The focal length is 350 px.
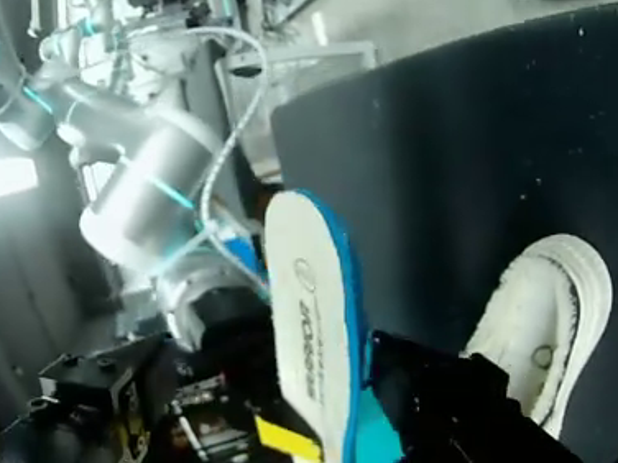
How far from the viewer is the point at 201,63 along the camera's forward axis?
120.7cm

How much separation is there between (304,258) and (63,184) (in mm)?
5555

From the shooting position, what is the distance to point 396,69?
0.289 meters

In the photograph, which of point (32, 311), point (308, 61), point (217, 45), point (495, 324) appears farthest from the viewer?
point (32, 311)

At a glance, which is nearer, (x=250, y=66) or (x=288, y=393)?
(x=288, y=393)

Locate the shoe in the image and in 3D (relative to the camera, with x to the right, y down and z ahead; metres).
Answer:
(541, 314), at (0.163, 0.058, 0.198)

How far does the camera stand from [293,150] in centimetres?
60.4

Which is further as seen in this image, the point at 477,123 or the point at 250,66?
the point at 250,66

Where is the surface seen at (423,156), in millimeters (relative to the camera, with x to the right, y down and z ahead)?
(105, -67, 301)

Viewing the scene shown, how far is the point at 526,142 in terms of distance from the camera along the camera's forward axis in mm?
194

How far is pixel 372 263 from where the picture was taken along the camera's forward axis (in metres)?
0.454

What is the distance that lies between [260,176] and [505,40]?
3.886 ft

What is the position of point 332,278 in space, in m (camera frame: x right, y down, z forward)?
(0.007, 0.014, 0.102)

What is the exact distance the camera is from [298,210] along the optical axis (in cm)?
11.2

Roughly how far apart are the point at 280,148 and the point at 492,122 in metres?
0.498

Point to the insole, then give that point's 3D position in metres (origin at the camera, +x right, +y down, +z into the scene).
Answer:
(319, 357), at (0.005, 0.049, 0.129)

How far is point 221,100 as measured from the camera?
1.196m

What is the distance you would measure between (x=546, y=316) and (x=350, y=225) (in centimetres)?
31.2

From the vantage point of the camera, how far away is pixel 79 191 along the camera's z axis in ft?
14.057
